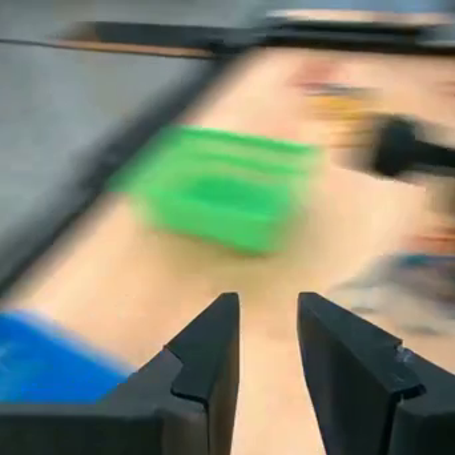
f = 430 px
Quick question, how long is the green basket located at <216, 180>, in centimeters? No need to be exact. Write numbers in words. seventeen centimetres
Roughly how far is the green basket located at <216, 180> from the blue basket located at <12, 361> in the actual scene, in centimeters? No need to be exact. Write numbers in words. twenty-six centimetres
